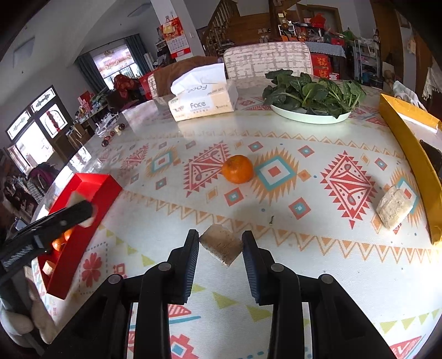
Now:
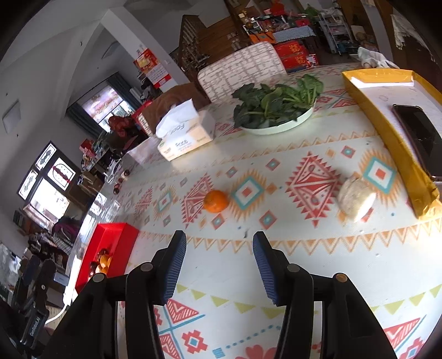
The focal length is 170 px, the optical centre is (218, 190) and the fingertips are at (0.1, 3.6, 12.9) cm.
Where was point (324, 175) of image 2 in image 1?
[360, 178]
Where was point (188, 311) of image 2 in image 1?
[175, 307]
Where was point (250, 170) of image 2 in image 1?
[279, 150]
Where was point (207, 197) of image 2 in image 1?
[232, 160]
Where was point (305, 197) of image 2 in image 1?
[342, 194]
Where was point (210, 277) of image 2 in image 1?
[216, 265]
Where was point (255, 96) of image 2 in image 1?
[296, 81]
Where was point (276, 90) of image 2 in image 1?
[320, 82]
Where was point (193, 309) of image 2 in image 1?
[182, 306]
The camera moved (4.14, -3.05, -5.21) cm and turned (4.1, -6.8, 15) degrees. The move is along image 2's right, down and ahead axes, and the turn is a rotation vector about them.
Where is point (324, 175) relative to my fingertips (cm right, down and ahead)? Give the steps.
Match in image 1: (360, 178)
Lens distortion: too large to triangulate
Depth by eye ~ 18.0 cm
Right of the camera ~ 13.1 cm
Down from the camera ~ -1.8 cm
From the fingertips = (right, down, depth) - fingertips = (13.1, -1.8, 18.0) - (0.1, 3.6, 12.9) = (13.0, -5.4, 5.1) cm
Is that point where the fingertips would close? no
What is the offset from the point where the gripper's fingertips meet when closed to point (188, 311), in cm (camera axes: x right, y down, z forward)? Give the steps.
Match in image 1: (175, 307)
Lens distortion: too large to triangulate
Depth by eye ~ 16.8 cm
Right of the camera ~ -3.7 cm
Down from the camera ~ 14.8 cm
From the fingertips = (right, down, depth) - fingertips = (-3.7, 14.8, 16.8) - (0.1, 3.6, 12.9) = (-3.8, 11.2, 3.9) cm
Is that point where the fingertips would close? no
